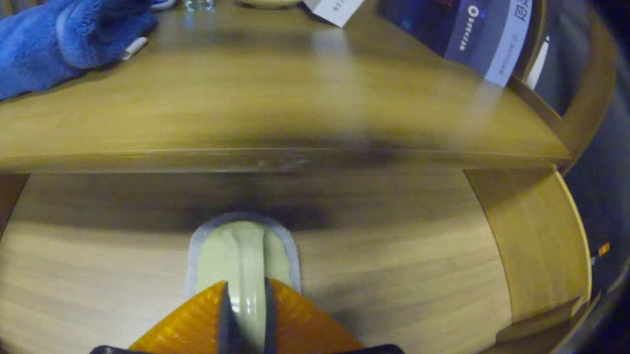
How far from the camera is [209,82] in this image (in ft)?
0.427

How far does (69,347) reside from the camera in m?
0.097

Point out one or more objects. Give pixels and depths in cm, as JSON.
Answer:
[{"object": "rolled blue towel", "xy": [41, 45], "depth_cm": 7.6}, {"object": "open wooden drawer", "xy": [83, 290], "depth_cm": 13.2}, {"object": "wooden countertop", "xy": [245, 120], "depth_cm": 11.3}]

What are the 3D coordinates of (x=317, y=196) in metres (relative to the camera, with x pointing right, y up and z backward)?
(0.003, -0.018, -0.228)

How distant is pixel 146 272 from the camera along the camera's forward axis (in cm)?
15.7

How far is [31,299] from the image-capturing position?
0.352 ft

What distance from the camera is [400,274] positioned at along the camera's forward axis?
0.193 metres

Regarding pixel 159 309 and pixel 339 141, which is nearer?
pixel 339 141

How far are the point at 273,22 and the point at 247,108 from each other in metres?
0.169

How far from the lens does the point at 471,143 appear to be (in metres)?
0.140

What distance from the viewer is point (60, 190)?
7.01 inches

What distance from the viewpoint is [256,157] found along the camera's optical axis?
0.340ft

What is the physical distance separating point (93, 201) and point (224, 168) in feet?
0.569

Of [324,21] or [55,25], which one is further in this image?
[324,21]

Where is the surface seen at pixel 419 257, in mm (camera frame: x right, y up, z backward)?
(88, -71, -205)

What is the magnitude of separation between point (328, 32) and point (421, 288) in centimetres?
25.5

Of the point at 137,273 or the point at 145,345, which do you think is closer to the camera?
the point at 145,345

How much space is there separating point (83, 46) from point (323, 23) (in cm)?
22.2
